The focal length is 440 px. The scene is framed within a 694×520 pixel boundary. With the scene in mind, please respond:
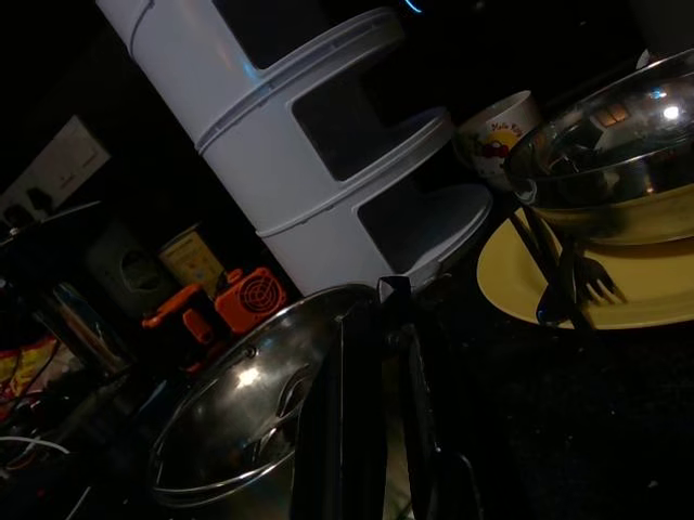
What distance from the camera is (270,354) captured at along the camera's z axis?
0.817 ft

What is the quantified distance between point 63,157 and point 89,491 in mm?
555

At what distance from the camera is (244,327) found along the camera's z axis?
1.784 feet

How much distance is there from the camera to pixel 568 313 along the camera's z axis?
21.8 cm

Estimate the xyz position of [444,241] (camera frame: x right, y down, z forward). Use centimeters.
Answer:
(9.0, -0.8, 41.2)

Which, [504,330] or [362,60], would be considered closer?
[504,330]

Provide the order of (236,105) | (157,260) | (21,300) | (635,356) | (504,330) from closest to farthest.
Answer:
(635,356)
(504,330)
(236,105)
(21,300)
(157,260)

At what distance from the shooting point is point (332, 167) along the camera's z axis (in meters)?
0.359

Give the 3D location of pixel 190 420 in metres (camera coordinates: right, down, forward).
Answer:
(-0.086, 0.094, 0.239)

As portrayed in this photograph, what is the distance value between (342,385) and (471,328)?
0.227 metres

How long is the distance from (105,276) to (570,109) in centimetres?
55.7

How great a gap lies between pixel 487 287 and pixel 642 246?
9.0 cm

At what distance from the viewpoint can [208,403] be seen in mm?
251

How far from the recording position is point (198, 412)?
0.245m

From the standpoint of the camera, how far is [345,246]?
37.8cm

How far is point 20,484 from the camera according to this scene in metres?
0.446

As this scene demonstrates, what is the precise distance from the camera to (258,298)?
546mm

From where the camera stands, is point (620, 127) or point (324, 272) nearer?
point (620, 127)

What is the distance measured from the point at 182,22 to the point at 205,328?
0.359 m

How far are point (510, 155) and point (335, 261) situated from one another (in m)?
0.167

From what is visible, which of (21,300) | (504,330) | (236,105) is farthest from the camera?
(21,300)

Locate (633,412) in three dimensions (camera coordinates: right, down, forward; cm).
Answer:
(11.6, 6.6, 17.7)
